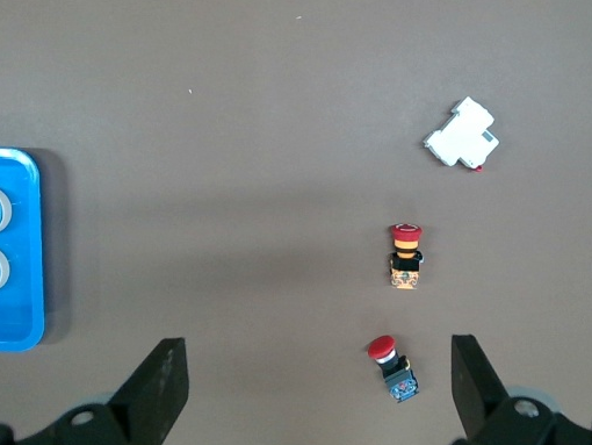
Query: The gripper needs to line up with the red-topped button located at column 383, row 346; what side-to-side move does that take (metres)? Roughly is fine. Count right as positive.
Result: +0.06
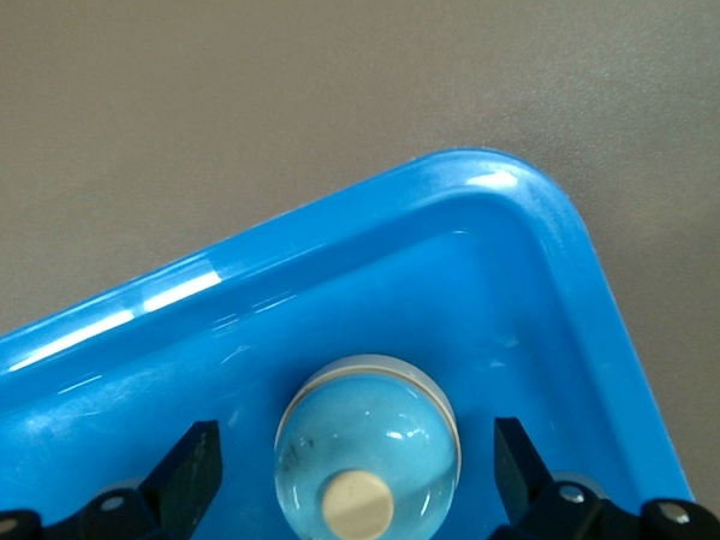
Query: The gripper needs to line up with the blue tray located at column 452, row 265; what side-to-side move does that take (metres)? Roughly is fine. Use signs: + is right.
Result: +0.03
